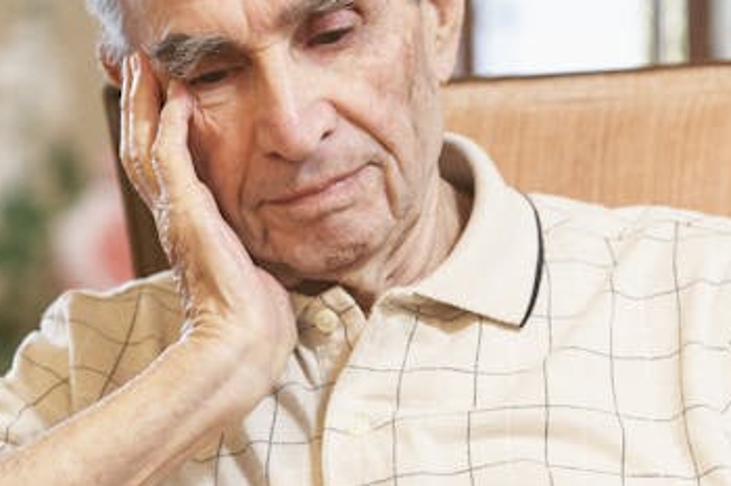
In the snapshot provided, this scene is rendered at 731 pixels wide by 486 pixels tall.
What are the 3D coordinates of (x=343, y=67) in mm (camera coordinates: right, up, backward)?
(-17, 132, -1556)

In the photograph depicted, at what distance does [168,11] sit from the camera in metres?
1.56

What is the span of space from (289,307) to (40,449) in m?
0.23

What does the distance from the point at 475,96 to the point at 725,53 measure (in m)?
1.19

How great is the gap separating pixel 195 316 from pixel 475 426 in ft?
0.74

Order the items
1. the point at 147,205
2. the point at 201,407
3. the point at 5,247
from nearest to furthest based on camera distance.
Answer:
the point at 201,407 → the point at 147,205 → the point at 5,247

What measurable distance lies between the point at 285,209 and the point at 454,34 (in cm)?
25

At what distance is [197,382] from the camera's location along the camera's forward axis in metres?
1.48

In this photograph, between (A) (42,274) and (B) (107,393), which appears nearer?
(B) (107,393)

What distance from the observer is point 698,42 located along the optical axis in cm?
298

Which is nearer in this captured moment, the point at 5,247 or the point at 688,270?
the point at 688,270

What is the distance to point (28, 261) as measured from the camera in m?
3.57

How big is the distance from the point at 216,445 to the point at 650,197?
47cm

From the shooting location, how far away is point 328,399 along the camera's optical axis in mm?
1566

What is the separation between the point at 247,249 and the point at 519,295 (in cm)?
21

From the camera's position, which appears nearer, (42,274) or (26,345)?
(26,345)

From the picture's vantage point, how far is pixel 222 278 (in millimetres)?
1535

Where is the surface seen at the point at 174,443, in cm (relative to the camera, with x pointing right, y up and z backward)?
(-14, -14, -147)

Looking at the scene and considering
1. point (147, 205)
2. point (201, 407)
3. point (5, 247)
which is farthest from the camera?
point (5, 247)

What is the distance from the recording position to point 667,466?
1.50m

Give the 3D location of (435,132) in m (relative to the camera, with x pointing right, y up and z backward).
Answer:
(0.05, 0.09, -1.62)

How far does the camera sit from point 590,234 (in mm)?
1659

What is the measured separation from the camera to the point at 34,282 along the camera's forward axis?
3622mm
